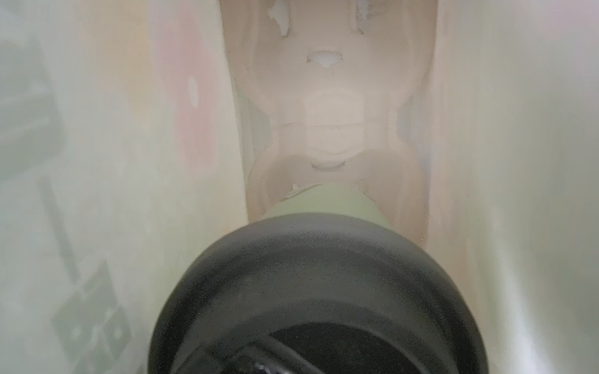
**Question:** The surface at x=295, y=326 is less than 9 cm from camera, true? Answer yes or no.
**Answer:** Yes.

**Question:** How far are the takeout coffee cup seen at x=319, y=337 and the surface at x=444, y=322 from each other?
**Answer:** Approximately 3.2 cm.

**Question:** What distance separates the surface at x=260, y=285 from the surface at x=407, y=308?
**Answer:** Approximately 3.2 cm.

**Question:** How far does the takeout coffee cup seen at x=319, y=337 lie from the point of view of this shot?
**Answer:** Approximately 7.5 cm.

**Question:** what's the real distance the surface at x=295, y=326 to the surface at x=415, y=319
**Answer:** Approximately 2.5 cm.

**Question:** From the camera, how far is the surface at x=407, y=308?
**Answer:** Approximately 7.7 cm.

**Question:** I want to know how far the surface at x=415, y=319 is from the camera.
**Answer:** Approximately 7.6 cm.

